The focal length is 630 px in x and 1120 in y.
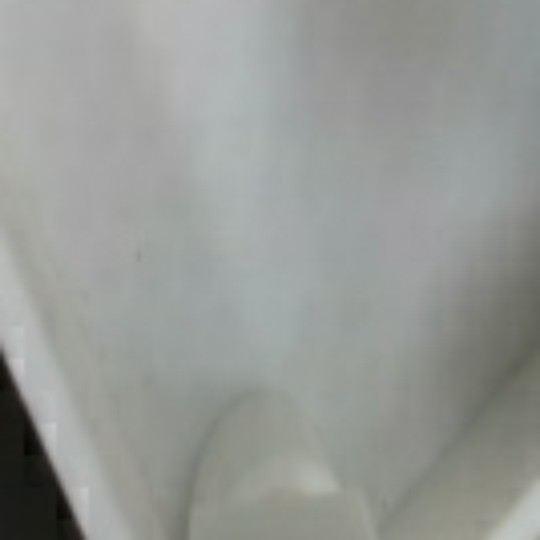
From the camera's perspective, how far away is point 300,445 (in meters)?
0.138

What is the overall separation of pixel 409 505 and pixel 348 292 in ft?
0.114

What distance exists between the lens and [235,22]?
0.139m

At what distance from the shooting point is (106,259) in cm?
13.8

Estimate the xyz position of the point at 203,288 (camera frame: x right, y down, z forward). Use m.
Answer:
(-0.015, 0.002, 0.143)

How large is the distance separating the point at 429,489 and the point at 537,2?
0.226 ft

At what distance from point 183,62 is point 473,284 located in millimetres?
75

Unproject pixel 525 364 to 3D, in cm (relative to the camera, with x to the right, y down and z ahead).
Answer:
(6.3, 1.3, 15.9)

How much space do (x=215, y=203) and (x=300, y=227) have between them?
20 mm

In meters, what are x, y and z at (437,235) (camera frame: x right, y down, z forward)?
(0.040, -0.005, 0.152)

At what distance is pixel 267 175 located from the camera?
14.3cm

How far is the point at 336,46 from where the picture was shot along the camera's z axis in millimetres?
143

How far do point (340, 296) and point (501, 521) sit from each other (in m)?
0.044

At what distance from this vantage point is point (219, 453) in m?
0.140

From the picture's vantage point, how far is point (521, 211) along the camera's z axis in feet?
0.509

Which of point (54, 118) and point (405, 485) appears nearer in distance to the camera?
point (54, 118)

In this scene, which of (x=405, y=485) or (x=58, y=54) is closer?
(x=58, y=54)

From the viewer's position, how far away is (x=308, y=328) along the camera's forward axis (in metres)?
0.149

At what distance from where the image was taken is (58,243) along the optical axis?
136 millimetres
